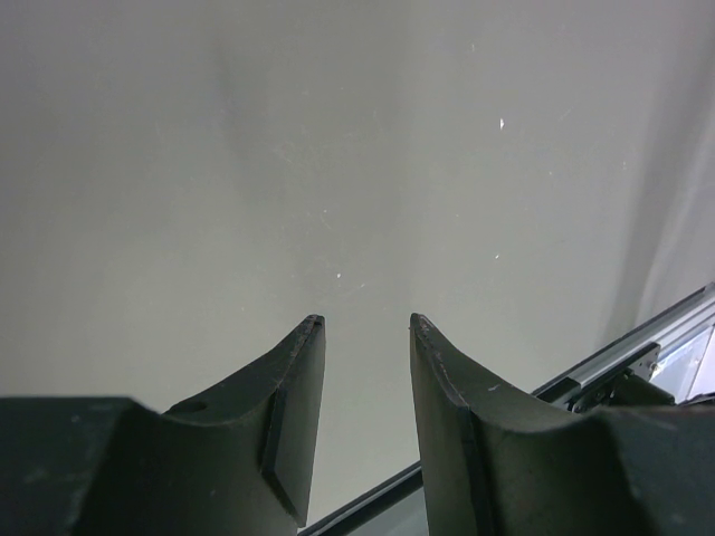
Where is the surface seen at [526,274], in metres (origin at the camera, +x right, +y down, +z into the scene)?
(0.147, 0.005, 0.392)

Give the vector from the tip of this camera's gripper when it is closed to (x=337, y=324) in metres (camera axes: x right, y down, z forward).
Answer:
(-0.018, 0.018, 0.146)

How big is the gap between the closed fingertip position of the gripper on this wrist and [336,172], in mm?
126

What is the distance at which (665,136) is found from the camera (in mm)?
430

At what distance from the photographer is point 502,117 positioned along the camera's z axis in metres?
0.303

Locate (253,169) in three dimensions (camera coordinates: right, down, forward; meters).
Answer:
(-0.057, -0.051, 0.224)

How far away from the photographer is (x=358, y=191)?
26.3cm

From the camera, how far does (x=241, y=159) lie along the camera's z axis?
219 millimetres

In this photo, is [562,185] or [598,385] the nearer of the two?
[562,185]

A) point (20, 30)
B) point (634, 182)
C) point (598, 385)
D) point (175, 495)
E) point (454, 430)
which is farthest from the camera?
point (598, 385)

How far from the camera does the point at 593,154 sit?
0.377 meters

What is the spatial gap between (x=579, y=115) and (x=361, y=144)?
0.205 meters

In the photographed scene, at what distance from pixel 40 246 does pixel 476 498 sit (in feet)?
0.673

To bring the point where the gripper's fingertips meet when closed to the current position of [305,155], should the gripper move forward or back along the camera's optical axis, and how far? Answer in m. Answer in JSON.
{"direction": "forward", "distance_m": 0.087}

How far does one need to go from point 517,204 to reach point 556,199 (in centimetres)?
5.0

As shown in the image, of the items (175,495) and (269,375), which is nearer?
(175,495)

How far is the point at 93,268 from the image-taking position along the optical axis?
0.662ft

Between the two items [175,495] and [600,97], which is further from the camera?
[600,97]

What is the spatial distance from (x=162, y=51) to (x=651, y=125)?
425 millimetres

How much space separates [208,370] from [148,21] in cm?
17.9

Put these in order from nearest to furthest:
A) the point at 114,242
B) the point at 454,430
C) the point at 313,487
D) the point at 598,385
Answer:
the point at 454,430 < the point at 114,242 < the point at 313,487 < the point at 598,385

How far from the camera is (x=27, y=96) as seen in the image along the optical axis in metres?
0.167

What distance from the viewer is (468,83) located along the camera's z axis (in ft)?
0.904

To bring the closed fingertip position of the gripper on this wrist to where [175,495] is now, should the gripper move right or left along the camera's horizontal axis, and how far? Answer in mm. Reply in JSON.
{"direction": "left", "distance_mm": 20}

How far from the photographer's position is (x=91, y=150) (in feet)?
0.603

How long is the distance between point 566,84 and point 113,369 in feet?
1.165

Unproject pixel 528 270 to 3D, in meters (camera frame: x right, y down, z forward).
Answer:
(0.149, 0.002, 0.391)
